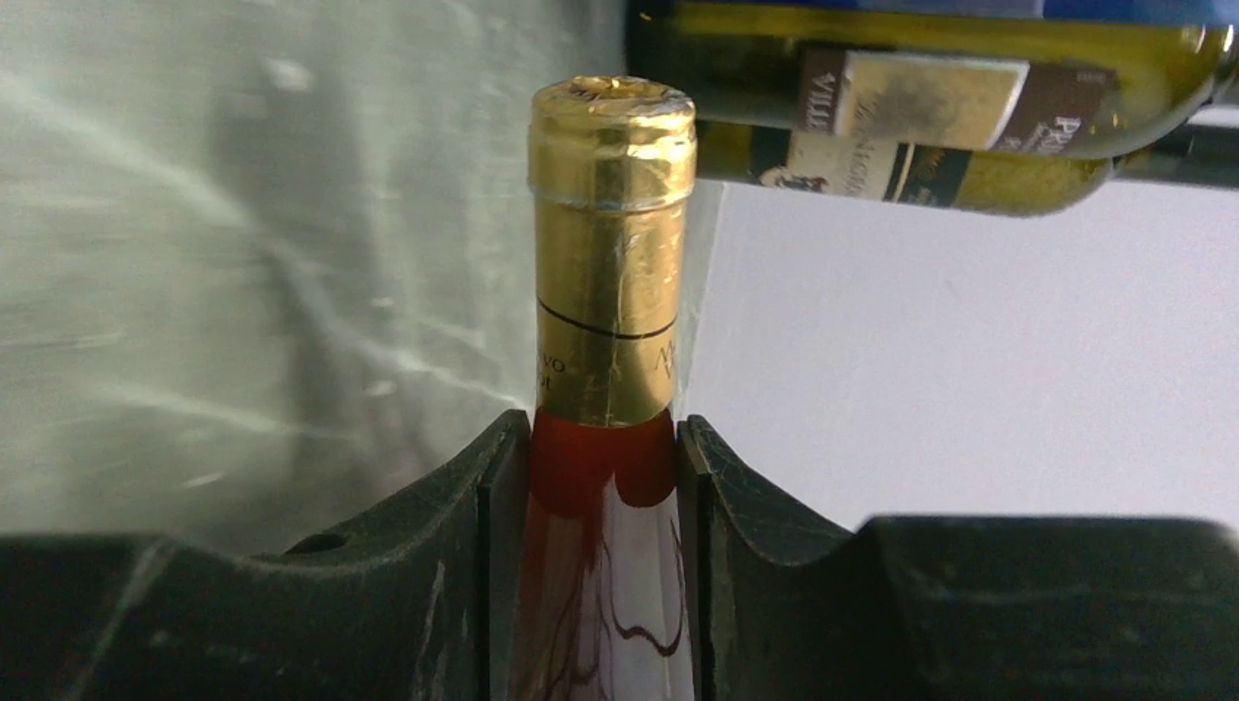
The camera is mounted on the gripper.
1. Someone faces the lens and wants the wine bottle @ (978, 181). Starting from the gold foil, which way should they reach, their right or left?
Left.
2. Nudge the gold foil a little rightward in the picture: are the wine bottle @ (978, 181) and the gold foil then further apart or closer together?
Closer together.
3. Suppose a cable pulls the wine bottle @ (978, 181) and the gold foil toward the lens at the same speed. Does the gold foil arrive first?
Yes.
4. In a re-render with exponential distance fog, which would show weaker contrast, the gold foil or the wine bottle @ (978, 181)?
The wine bottle.
